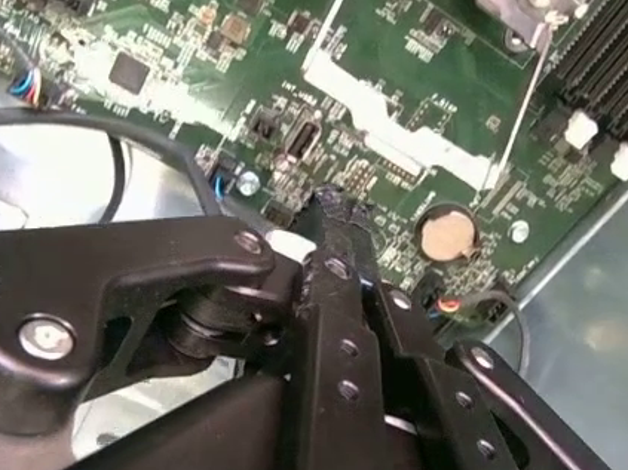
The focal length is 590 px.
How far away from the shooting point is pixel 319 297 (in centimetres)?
11.1

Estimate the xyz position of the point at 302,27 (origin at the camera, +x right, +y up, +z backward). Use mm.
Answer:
(-4, 64, -186)

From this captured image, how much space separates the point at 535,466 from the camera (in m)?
0.101

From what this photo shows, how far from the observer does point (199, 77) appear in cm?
19.3

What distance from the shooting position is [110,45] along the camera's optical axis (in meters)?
0.187

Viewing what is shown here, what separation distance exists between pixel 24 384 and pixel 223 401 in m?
0.025

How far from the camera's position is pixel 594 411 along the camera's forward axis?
24.8cm

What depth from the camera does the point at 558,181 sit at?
0.212 meters

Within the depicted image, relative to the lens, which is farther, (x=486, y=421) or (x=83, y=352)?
(x=486, y=421)

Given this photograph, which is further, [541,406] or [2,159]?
[2,159]

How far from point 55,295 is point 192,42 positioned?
0.434 ft

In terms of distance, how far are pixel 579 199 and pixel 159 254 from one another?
6.70 inches

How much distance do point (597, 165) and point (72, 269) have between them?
0.611 ft

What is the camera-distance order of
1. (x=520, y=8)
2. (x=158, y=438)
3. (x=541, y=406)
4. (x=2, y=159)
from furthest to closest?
1. (x=2, y=159)
2. (x=520, y=8)
3. (x=541, y=406)
4. (x=158, y=438)

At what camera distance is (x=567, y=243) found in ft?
0.720

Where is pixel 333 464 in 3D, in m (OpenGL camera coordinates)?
(0.002, -0.027, -0.066)

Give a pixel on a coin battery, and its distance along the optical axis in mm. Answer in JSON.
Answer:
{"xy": [449, 232], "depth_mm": 214}

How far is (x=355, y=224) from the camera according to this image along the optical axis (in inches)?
6.28
